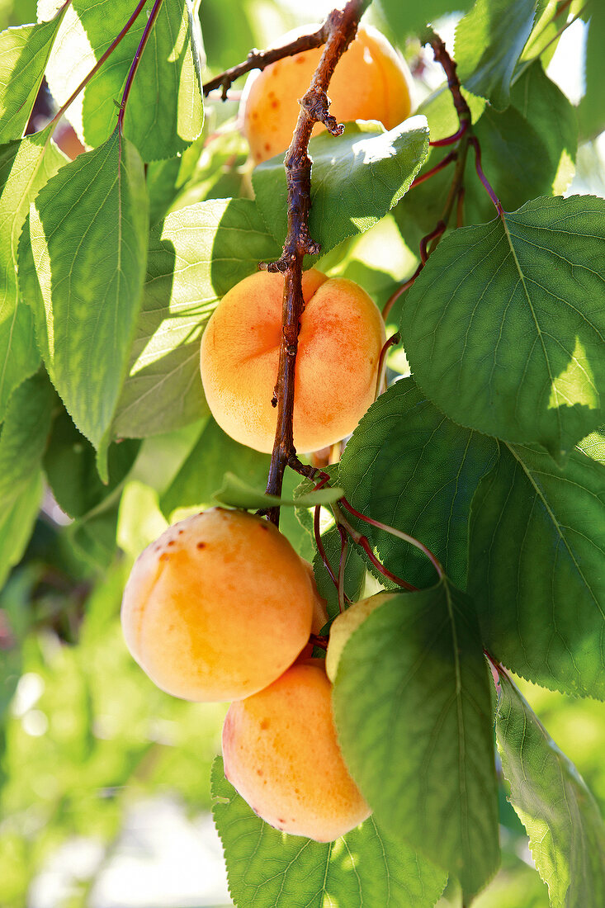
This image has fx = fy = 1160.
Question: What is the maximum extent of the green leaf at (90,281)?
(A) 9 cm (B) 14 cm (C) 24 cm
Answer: A

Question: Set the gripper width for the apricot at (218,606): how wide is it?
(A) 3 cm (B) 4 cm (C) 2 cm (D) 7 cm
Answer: B

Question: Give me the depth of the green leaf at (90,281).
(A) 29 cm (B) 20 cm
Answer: A

